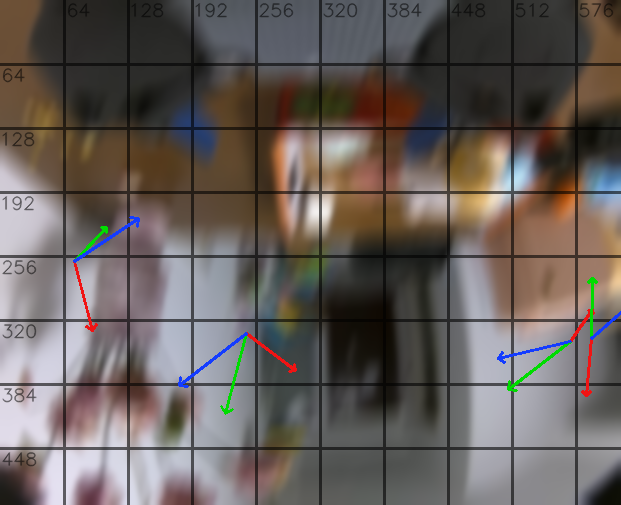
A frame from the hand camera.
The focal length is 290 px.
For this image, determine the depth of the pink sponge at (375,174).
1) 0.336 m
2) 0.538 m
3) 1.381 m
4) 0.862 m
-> 1
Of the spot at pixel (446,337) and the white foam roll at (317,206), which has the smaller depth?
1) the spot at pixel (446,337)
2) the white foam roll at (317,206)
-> 2
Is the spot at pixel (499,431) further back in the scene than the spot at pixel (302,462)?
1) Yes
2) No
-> 2
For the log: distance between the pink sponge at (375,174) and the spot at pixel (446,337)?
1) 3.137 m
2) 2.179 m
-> 1
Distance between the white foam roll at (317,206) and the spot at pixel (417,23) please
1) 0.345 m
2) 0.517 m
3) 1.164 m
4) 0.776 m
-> 1
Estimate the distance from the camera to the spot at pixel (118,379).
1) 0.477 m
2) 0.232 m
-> 2
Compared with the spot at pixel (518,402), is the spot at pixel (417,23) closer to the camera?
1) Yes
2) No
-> 1
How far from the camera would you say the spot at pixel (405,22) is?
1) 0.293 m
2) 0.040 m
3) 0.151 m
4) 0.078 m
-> 2
